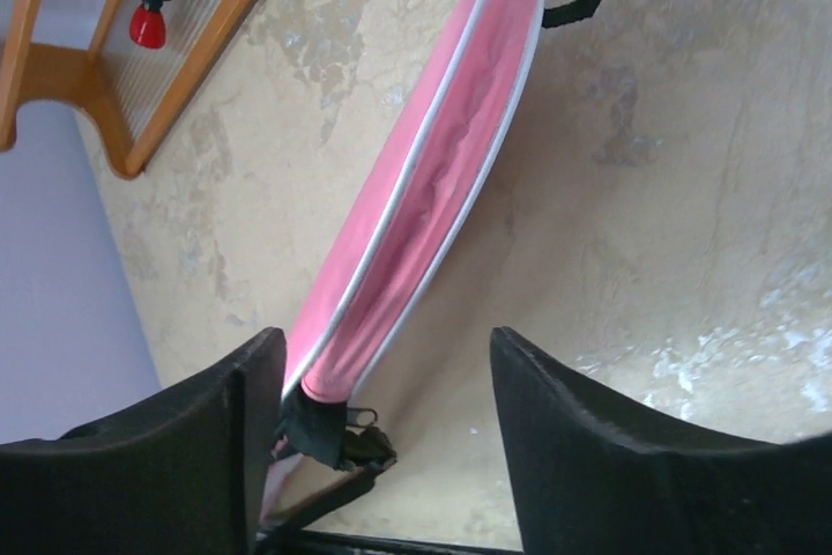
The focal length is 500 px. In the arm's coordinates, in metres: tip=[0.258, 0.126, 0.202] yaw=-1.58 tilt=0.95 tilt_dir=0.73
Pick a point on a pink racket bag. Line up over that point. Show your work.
Pink racket bag: at (453, 89)
Going straight down, the gripper lands at: (622, 250)
Error right in the picture ≈ -0.016 m
Error up in the picture ≈ 0.075 m
Picture right, in the arm's axes = (cos(yaw), sin(yaw)) = (cos(-1.58), sin(-1.58)) = (-0.009, -1.000)
Picture up, in the arm's axes = (-sin(yaw), cos(yaw)) = (1.000, -0.009)
Move = error right × picture right + error up × picture up = -0.016 × (-0.009, -1.000) + 0.075 × (1.000, -0.009) = (0.075, 0.015) m
Target = tip + move = (0.258, 0.126) + (0.075, 0.015) = (0.333, 0.141) m
Distance to move = √(0.075² + 0.015²) = 0.076 m
Lined up before moving (within 0.02 m)? 0.076 ≥ 0.02, so no
